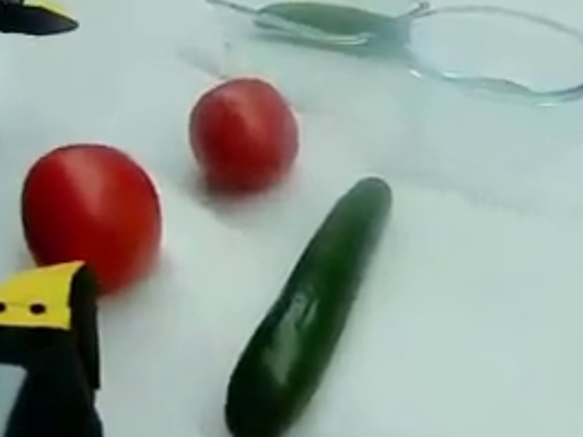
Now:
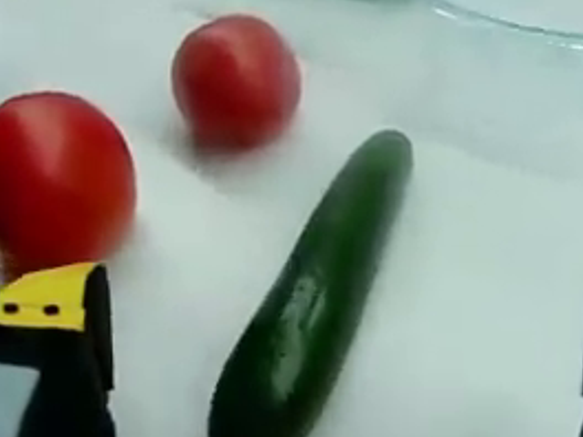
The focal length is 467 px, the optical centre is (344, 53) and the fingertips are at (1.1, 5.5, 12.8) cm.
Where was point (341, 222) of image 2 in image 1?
[330, 254]
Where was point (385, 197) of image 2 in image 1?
[366, 236]
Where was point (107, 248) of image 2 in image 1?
[137, 275]
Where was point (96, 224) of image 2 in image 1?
[129, 255]
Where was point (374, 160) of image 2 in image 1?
[357, 205]
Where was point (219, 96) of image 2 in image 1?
[230, 150]
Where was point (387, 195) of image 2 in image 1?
[368, 234]
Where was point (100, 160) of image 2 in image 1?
[133, 202]
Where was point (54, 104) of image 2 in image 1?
[93, 155]
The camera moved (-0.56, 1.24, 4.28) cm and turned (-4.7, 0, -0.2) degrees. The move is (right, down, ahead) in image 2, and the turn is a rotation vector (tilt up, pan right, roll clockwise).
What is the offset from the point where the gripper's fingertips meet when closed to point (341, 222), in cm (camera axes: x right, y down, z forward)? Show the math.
Match in image 1: (330, 254)
Lens distortion: too large to triangulate
Depth ~ 15.5 cm
Right of the camera ~ -0.1 cm
Down from the camera ~ 5.9 cm
Offset = (right, down, depth) - fingertips = (-0.1, 5.9, 15.5) - (1.1, 5.5, 12.8) = (-1.2, 0.4, 2.7) cm
Between the fingers? no
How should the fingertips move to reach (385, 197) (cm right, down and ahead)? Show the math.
Match in image 1: (366, 236)
Lens distortion: small
Without the rotation = (366, 236) rotated by (4.7, 0, 0.2) degrees = (365, 193)
Parallax in x = 365 - 385 = -20 px
Pixels from centre = 365 - 344 = 21 px
Depth = (focal length * move right - pixels from centre * move ahead) / parallax = (467 * (-0.56) - 21 * 4.28) / (-20) = (-261.52 - 89.88) / (-20) = -351.4 / (-20) = 17.6 cm
Right of the camera ~ 1.6 cm
Down from the camera ~ 5.7 cm
Offset = (right, down, depth) - fingertips = (1.6, 5.7, 17.6) - (1.1, 5.5, 12.8) = (0.5, 0.2, 4.8) cm
Between the fingers? no
